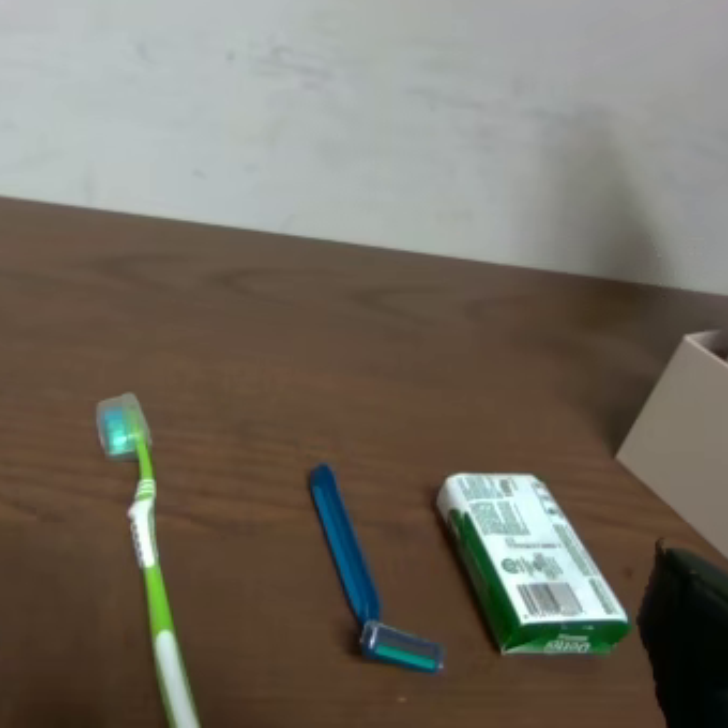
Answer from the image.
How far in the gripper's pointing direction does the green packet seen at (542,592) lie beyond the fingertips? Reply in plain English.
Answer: The approach depth from the fingertips to the green packet seen at (542,592) is about 14.6 cm.
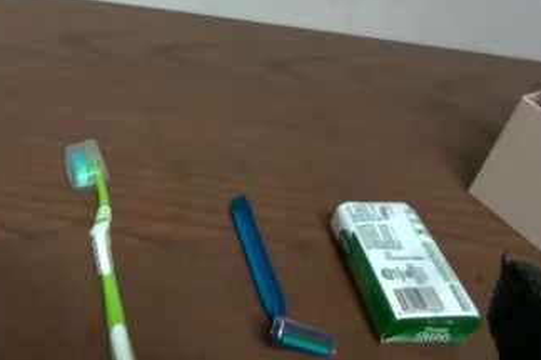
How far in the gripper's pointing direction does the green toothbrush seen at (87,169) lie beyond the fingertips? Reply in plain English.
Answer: The approach depth from the fingertips to the green toothbrush seen at (87,169) is about 22.1 cm.
